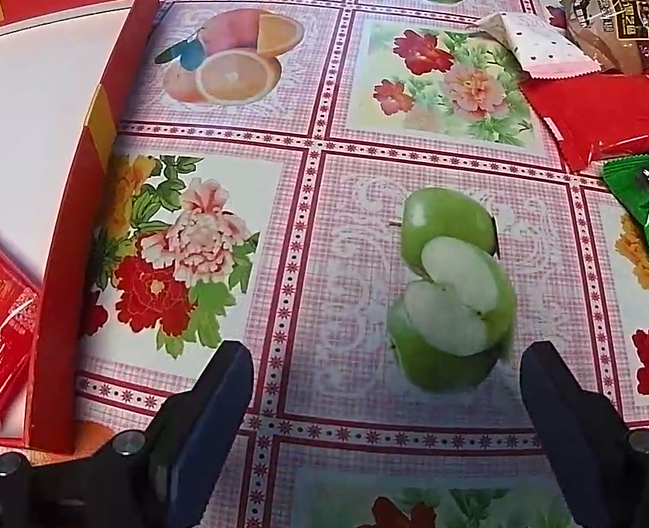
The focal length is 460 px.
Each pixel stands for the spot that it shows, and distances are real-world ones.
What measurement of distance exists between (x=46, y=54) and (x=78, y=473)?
256 mm

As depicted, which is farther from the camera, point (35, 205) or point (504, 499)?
point (35, 205)

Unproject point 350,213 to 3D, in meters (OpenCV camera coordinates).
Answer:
(0.011, -0.020, 0.186)

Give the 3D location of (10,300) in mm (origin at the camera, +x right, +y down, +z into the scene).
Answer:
(-115, 15, 140)

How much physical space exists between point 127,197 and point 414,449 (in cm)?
15.3

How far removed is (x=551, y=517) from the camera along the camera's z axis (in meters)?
0.12

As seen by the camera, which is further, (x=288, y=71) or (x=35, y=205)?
(x=288, y=71)

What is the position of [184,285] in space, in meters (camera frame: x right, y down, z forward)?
(-0.053, 0.008, 0.170)

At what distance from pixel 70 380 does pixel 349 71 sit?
0.19 meters

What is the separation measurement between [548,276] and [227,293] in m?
0.13

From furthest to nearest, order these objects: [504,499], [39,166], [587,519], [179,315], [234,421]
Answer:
[39,166] → [179,315] → [504,499] → [234,421] → [587,519]

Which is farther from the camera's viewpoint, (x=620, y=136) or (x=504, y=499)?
(x=620, y=136)

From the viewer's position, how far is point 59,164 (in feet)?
0.61

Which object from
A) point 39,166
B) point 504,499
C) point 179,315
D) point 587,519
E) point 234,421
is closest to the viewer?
point 587,519

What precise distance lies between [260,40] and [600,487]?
0.26 m

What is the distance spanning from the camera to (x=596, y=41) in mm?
220

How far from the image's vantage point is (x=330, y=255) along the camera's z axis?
0.18 metres

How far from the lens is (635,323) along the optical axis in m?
0.16

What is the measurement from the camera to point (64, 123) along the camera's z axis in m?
0.20

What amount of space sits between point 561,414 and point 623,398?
9.1cm

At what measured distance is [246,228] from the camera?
0.598 feet

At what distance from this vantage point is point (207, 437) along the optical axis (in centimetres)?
8.9

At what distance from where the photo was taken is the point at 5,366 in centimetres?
13.3
